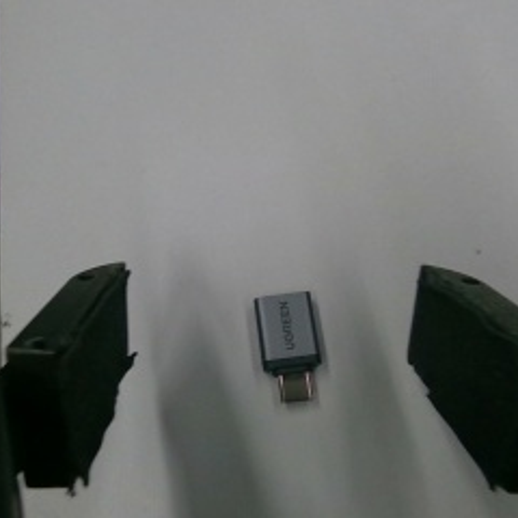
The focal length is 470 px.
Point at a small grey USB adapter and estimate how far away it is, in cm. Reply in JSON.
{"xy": [285, 324], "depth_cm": 11.6}
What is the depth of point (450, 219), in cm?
12.9
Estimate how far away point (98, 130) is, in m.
0.149
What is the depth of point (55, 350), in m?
0.066
